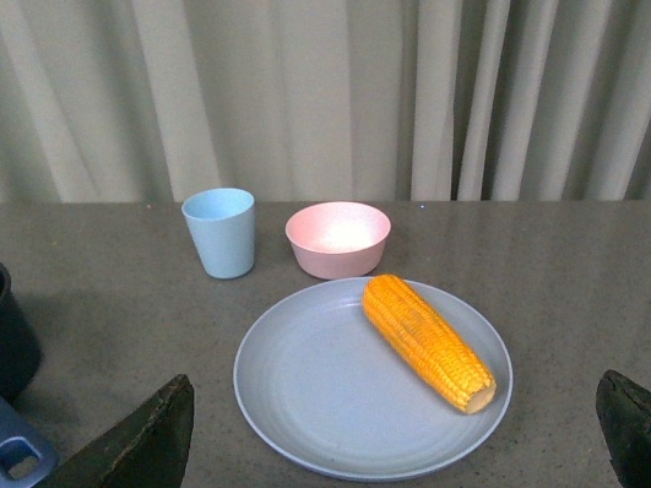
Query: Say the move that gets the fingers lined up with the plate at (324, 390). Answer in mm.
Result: left 33 millimeters; down 217 millimeters
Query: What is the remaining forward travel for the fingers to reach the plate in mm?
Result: about 230 millimeters
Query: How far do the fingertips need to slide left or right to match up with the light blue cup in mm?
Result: left 145 millimeters
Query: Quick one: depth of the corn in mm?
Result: about 411 millimeters
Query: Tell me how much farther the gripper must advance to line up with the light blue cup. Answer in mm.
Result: about 397 millimeters
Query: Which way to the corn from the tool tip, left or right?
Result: right
